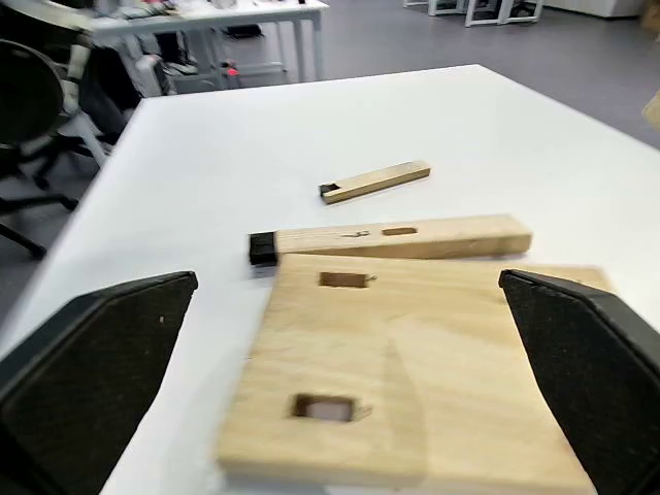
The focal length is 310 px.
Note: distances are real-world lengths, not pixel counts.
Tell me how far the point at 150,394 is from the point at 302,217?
267 mm

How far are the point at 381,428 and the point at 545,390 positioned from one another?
0.09m

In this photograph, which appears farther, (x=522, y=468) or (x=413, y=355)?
(x=413, y=355)

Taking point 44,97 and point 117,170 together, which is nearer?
point 44,97

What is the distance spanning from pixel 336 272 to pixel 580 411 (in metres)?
0.17

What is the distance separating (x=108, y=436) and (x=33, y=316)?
0.27 metres

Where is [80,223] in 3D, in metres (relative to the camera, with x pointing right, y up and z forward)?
(-0.282, 0.043, 0.341)

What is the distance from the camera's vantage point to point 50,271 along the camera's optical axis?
0.29 meters

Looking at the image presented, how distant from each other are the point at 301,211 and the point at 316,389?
8.38 inches

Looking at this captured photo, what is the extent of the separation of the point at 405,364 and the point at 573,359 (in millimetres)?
113

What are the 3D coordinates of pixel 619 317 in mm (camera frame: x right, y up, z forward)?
(54, -10, 60)

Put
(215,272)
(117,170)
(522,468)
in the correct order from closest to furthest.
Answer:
1. (522,468)
2. (215,272)
3. (117,170)

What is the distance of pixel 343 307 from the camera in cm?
20.3

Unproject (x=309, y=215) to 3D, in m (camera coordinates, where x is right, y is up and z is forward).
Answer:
(-0.032, 0.051, 0.332)

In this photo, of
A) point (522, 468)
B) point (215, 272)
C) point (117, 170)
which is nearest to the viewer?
point (522, 468)

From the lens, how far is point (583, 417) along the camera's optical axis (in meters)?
0.07

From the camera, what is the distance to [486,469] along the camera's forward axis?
5.51 inches

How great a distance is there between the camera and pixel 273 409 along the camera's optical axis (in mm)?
156

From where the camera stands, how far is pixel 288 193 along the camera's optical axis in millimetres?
363

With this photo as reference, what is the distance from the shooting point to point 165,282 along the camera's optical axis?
3.29 inches

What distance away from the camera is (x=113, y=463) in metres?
0.06

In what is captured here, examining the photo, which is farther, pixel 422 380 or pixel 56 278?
pixel 56 278

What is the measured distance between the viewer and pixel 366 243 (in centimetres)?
26.8
